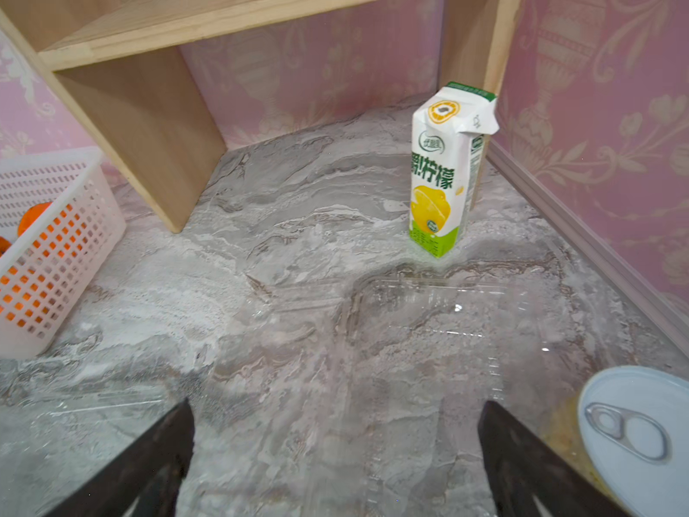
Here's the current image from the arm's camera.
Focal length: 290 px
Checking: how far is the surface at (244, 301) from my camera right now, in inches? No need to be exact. 12 inches
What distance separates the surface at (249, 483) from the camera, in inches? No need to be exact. 9 inches
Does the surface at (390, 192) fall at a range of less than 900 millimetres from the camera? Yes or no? Yes
